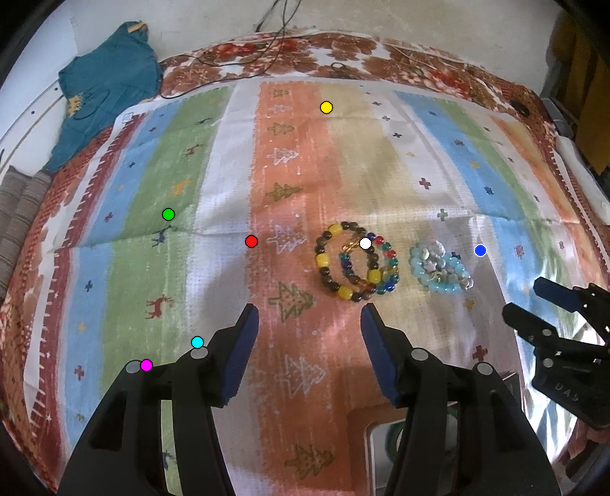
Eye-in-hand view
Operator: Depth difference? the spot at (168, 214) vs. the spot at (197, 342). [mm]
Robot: roughly 64 mm
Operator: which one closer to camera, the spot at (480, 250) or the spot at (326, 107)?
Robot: the spot at (480, 250)
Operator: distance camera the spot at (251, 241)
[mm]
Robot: roughly 239 mm
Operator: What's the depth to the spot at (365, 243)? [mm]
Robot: roughly 242 mm
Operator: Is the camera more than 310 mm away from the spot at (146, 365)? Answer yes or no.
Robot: no
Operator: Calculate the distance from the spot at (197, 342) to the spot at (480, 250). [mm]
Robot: roughly 333 mm
